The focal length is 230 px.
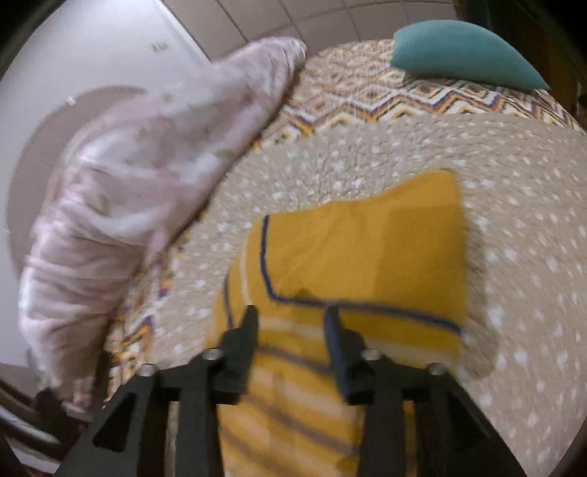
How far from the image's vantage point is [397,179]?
24.2 cm

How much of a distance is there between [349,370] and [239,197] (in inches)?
13.40

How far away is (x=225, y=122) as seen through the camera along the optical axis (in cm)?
42.2

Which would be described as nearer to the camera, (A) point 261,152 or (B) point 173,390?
(B) point 173,390

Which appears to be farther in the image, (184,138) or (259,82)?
(259,82)

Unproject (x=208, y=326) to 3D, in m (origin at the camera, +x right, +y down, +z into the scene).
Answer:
(-0.099, 0.090, 0.256)

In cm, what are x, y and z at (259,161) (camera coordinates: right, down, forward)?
(-5.5, -17.1, 39.7)

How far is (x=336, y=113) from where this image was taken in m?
0.391

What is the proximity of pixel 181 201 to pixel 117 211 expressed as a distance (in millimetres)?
132

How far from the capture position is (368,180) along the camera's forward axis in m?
0.262

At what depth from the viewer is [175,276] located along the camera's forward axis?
339 mm

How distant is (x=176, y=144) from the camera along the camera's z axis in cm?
36.5

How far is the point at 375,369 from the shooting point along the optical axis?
0.228 feet

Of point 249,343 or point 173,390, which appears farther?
point 249,343

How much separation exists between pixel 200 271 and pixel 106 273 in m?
0.266

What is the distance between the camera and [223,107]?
40.7 centimetres

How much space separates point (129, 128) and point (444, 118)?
57.5 cm
